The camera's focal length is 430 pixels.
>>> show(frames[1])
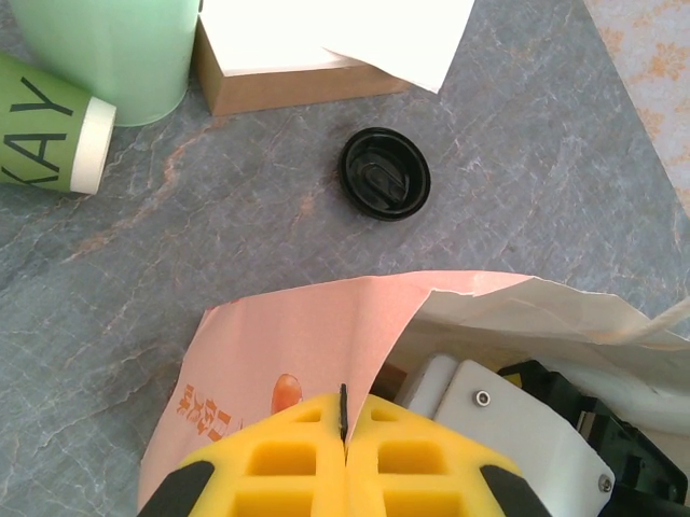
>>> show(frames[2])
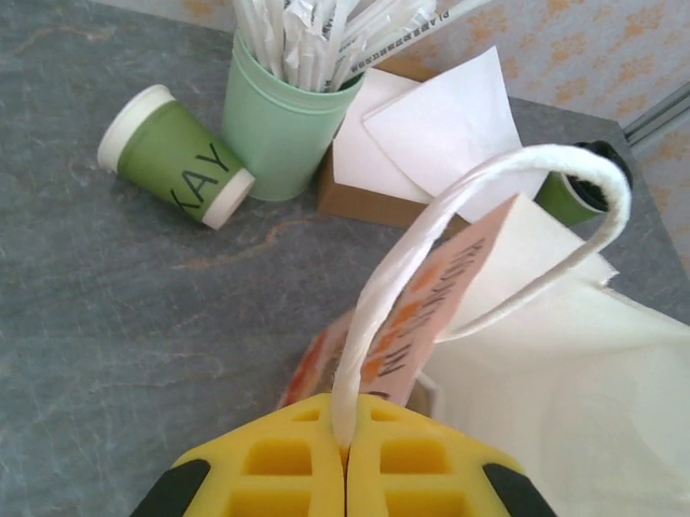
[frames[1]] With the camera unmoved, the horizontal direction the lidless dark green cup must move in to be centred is right.
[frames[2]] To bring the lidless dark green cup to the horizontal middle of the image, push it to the right.
